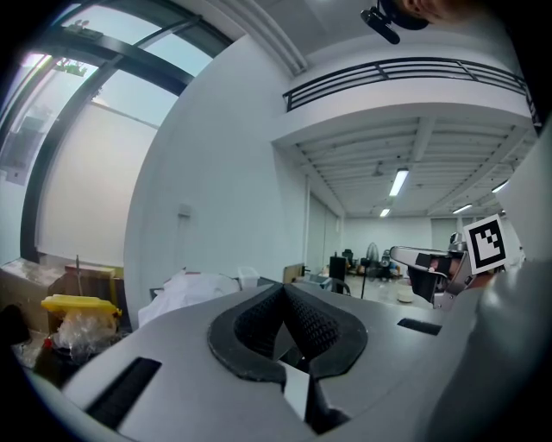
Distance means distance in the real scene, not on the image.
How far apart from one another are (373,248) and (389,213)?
324.2 centimetres

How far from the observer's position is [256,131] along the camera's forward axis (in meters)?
1.395

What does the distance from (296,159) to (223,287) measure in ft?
7.115

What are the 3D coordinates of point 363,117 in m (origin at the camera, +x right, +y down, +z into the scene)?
(0.890, -1.075, 1.032)

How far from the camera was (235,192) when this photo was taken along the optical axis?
3.904 feet

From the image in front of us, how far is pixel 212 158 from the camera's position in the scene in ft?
3.220

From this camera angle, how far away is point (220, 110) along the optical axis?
0.987 m

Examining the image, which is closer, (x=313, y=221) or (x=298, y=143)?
(x=298, y=143)

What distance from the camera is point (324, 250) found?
391.1 centimetres

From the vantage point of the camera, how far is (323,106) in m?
1.202

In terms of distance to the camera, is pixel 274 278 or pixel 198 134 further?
pixel 274 278

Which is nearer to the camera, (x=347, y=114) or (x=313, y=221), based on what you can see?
(x=347, y=114)

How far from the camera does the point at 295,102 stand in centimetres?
173.9

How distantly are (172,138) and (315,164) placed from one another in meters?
2.347

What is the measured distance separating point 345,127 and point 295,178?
1091 millimetres

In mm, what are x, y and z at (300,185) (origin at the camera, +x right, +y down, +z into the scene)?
(384, -616, 2292)

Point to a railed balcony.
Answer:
[405, 73]

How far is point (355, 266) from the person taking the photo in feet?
14.805
